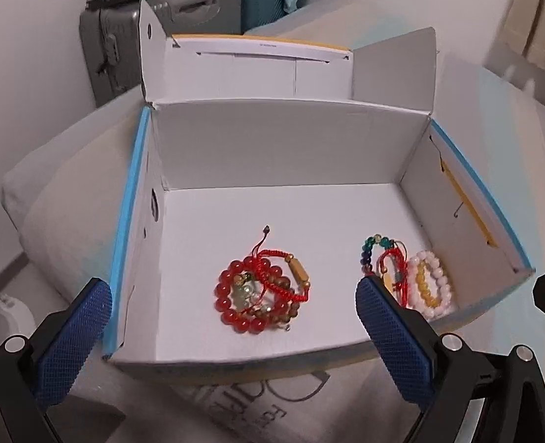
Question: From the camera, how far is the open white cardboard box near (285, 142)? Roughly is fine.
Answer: Its depth is about 33 cm.

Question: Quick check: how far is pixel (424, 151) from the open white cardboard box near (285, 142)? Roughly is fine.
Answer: It's about 19 cm.

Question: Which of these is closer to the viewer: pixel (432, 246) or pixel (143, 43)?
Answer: Pixel (143, 43) is in front.

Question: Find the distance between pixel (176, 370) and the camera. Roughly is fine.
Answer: I'd say 15 cm.

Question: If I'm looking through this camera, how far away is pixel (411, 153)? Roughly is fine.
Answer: 37 cm.

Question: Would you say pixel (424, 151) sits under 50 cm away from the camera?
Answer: Yep

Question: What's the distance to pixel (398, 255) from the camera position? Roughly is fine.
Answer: Close to 32 cm.

